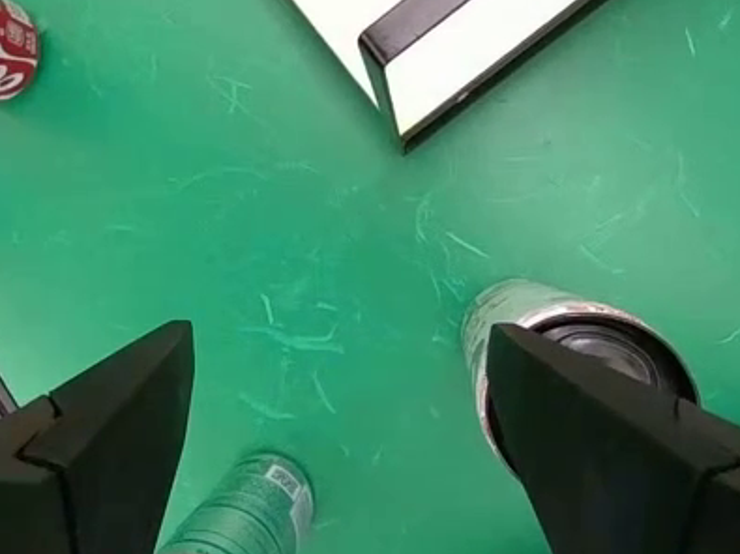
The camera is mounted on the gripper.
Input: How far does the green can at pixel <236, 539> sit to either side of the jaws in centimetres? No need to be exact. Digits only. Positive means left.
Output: 3
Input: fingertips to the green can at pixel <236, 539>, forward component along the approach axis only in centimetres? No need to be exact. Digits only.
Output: 10
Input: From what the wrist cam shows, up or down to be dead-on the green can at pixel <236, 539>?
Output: down
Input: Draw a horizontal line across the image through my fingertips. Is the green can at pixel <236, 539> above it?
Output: no
